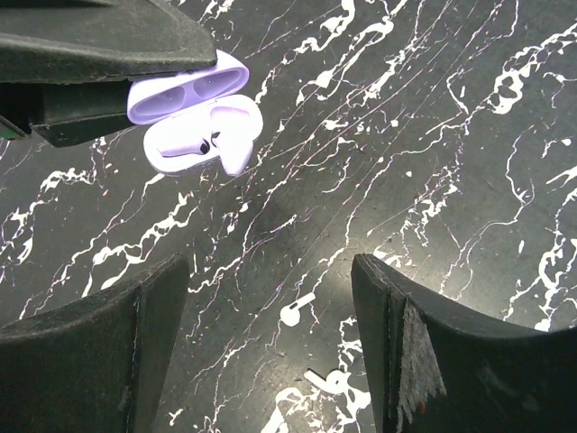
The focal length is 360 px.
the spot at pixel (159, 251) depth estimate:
12.9 in.
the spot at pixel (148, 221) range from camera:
13.3 in.
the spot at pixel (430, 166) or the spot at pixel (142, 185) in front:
The spot at pixel (430, 166).
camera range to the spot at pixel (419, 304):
3.5 in.
